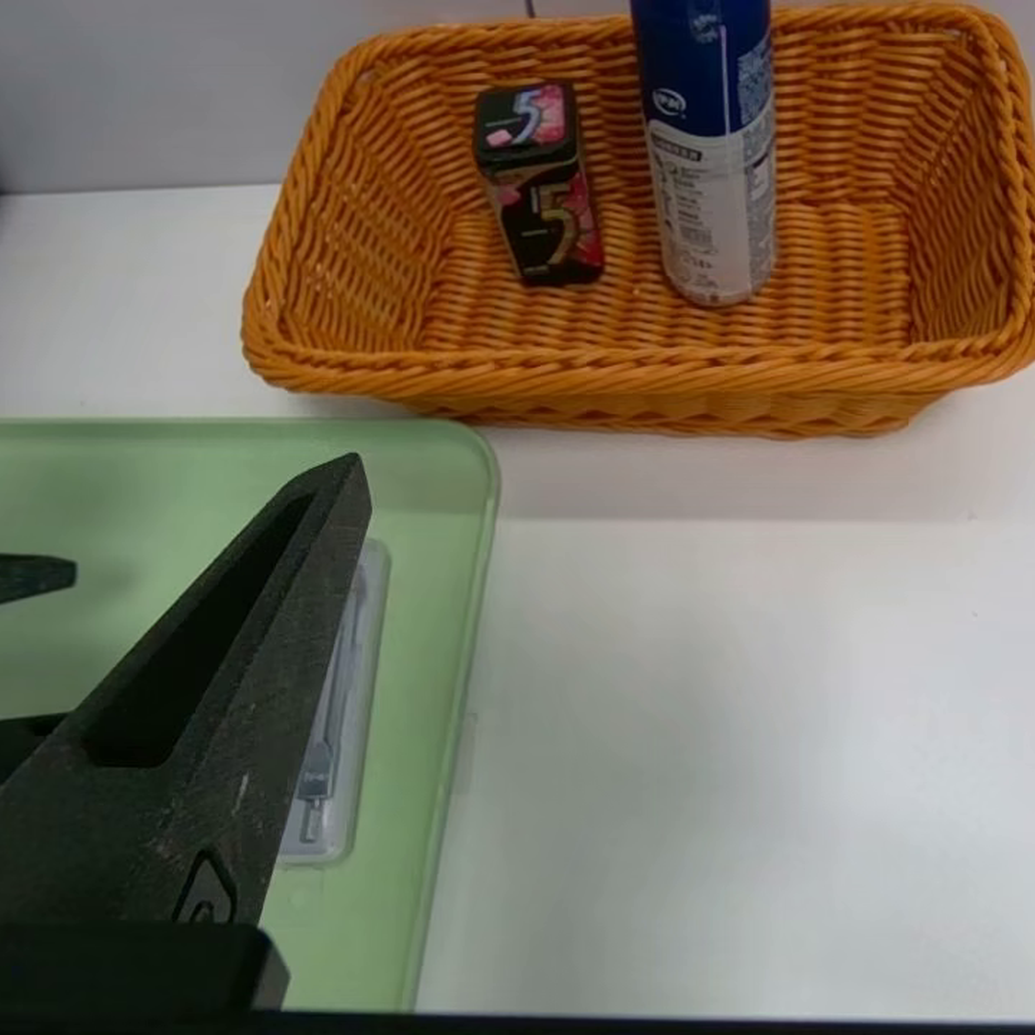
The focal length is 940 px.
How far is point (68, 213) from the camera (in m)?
0.527
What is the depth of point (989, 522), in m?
0.369
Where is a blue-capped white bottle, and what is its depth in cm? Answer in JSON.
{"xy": [706, 171], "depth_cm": 34.7}
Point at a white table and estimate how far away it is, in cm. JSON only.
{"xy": [864, 689], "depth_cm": 34.3}
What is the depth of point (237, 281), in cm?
48.5
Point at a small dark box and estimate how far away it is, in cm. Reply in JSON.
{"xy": [536, 183], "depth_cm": 38.2}
